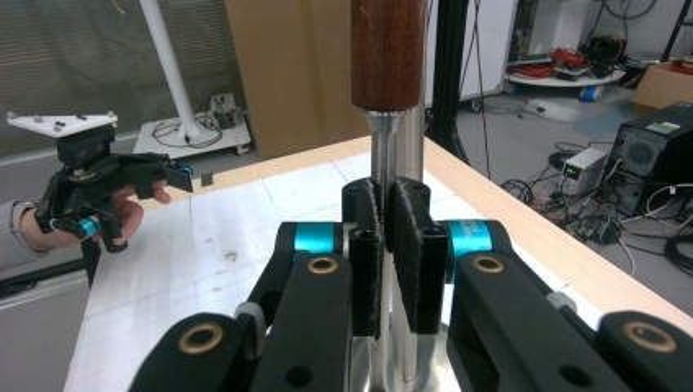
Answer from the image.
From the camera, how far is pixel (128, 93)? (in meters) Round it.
2.24 meters
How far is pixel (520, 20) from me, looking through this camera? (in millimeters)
2577 millimeters
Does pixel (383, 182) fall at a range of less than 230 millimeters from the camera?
Yes
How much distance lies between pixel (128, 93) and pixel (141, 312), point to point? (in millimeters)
2306 millimeters
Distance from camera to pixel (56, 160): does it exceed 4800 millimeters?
No
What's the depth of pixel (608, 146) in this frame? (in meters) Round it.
1.88 meters
